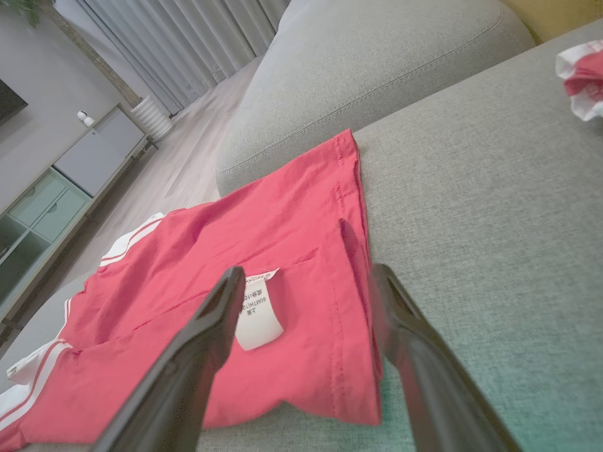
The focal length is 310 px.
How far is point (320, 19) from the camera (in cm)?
77.1
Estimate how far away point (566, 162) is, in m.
0.152
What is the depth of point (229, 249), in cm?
24.8
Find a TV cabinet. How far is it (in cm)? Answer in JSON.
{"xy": [26, 225], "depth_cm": 180.9}
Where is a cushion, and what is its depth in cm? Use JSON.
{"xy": [571, 16], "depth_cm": 33.8}
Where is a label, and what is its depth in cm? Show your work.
Location: (258, 310)
Opposite edges: (254, 276), (260, 345)
Span in the image = sqrt((260 - 254)**2 + (345 - 276)**2) = 69 px
Actual span ~ 3.7 cm
Distance = focal length * actual span / span in the image = 310 * 3.7 / 69 = 16.6 cm
